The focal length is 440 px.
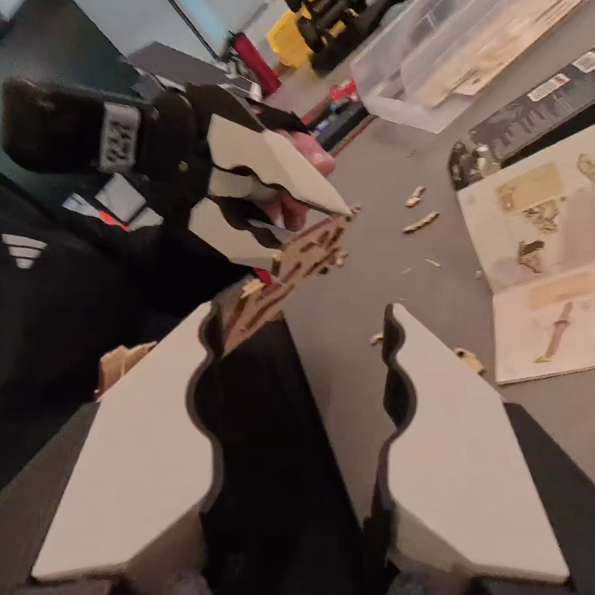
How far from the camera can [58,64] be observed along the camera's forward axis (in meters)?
3.407

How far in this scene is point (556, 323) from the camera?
0.297 meters

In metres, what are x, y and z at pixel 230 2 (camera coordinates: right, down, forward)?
(-0.650, -2.868, 4.777)

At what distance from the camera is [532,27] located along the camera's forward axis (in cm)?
57.5

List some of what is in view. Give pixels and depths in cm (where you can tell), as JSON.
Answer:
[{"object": "sheet", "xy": [312, 257], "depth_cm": 21.7}, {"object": "clear tray", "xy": [487, 14]}, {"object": "black box", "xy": [583, 93], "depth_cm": 40.8}]

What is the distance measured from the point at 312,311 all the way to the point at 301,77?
1.261 meters

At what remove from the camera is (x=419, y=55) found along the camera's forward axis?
55.6 centimetres

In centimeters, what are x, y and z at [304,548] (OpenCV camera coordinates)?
(0.7, 19.3, 31.1)

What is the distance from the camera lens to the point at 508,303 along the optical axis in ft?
1.099

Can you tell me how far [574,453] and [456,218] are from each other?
0.918 feet

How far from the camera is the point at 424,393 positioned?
9.2cm

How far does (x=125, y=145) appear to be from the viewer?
29.0 cm

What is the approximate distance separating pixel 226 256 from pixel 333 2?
52.13 inches

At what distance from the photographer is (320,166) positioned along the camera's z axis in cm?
29.2
